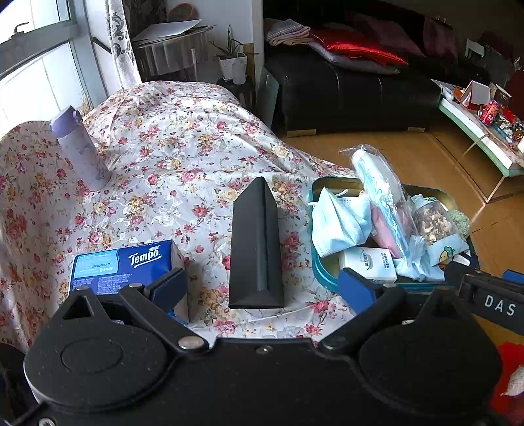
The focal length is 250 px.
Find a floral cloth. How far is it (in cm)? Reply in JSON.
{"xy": [180, 148], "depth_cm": 48.1}
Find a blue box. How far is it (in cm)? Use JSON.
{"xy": [106, 271], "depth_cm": 24.0}
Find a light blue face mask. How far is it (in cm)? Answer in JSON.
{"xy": [341, 221], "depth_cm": 28.2}
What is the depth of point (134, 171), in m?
0.440
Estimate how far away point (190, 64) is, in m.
0.812
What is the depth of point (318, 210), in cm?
31.0
